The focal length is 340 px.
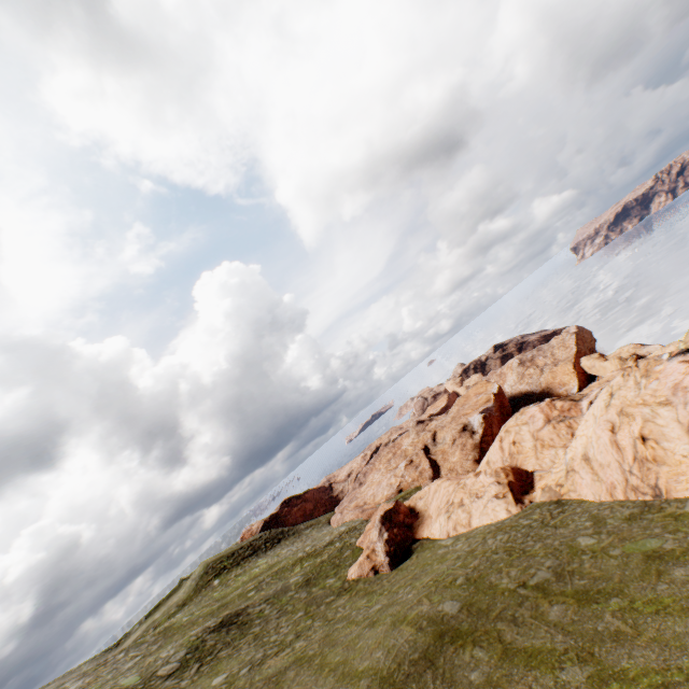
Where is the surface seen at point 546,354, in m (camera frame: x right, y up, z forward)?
(43.47, -2.20, 74.19)

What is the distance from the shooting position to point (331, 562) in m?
34.4

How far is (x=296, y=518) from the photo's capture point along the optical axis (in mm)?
73688

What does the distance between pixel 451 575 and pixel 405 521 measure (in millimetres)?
18012

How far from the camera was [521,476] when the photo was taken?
2702 centimetres

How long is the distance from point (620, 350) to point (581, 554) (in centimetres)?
5453

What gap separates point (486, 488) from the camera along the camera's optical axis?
27.5 m

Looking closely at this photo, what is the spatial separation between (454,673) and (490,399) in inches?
1975

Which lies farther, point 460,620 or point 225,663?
point 225,663

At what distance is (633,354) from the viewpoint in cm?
5291

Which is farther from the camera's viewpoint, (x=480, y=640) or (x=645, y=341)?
(x=645, y=341)

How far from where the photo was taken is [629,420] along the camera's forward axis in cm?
1912

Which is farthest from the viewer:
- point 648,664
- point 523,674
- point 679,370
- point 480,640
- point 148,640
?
point 148,640

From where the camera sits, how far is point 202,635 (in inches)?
1027

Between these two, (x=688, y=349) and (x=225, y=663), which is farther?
(x=225, y=663)

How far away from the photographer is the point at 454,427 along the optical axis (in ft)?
173

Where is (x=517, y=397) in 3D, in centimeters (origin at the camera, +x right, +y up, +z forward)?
(3605, -1112, 7188)

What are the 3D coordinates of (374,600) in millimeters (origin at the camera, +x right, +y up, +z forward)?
(1885, -16282, 21938)

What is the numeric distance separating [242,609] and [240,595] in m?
9.79

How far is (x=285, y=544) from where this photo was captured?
55.4 m

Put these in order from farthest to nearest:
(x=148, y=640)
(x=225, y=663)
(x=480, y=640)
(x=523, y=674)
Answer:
(x=148, y=640) → (x=225, y=663) → (x=480, y=640) → (x=523, y=674)

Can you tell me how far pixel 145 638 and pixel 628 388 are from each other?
162 feet

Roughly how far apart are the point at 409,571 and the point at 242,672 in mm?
11612
